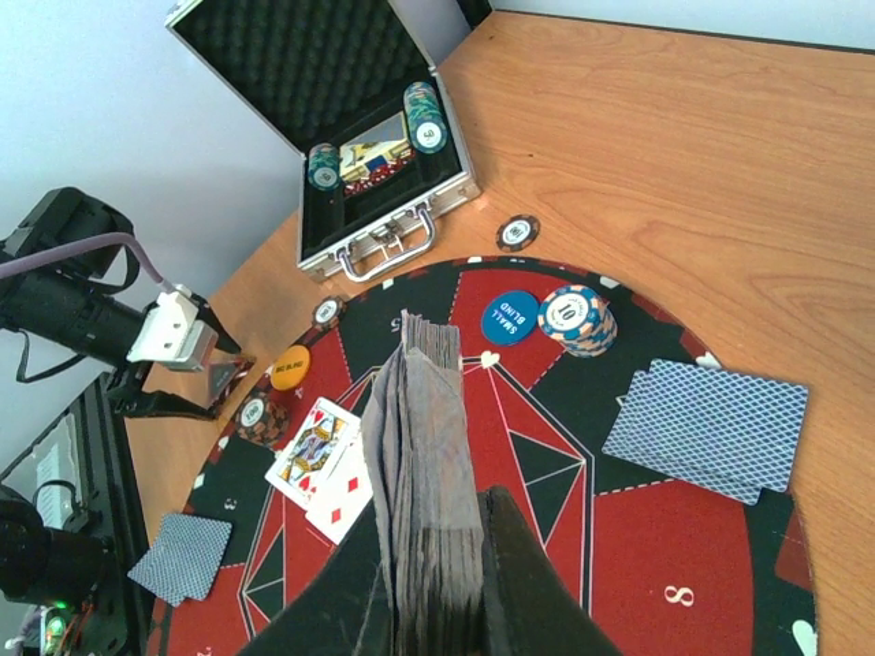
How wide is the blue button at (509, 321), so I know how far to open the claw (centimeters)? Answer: 4.8 cm.
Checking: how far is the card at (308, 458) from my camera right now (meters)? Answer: 0.455 m.
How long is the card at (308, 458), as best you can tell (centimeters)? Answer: 8.5 cm.
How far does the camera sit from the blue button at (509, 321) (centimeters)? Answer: 42.1 cm.
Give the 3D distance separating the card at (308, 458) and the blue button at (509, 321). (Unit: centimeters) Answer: 20.5 cm.
